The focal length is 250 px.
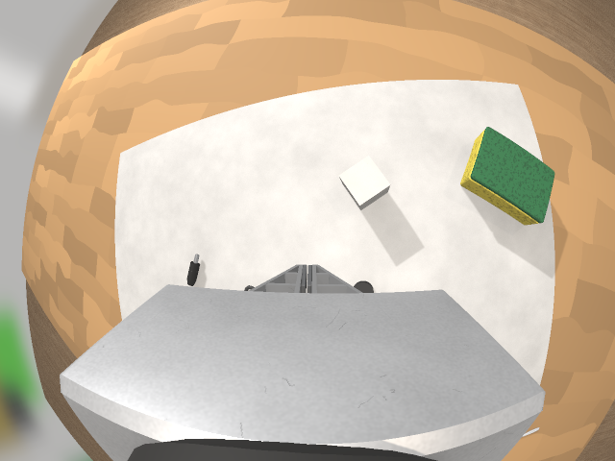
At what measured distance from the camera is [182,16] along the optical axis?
1.129 ft

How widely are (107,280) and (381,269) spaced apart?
433 mm

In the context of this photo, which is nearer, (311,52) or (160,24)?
(311,52)

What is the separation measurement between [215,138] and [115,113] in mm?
296

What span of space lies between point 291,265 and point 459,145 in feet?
0.715

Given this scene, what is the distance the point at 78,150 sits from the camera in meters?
0.398

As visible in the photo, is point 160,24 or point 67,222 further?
point 67,222

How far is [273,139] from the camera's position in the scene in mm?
270

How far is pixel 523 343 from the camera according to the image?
19.0 centimetres

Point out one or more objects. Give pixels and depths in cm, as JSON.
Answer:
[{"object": "block", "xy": [364, 182], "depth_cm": 21.2}, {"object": "plug", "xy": [193, 271], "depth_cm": 27.4}, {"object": "sponge", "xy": [508, 178], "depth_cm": 17.6}]

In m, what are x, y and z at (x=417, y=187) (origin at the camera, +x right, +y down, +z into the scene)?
(0.108, -0.042, 0.231)

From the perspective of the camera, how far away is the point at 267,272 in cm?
26.3

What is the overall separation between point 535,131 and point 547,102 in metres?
0.061

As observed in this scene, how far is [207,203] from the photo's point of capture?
28.7 cm

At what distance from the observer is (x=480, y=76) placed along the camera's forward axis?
21.5cm

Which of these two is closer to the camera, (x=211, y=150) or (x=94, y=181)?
(x=211, y=150)

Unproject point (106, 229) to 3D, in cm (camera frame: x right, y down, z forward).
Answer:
(-34.9, -0.2, 34.2)

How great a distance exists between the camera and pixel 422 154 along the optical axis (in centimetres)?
23.1
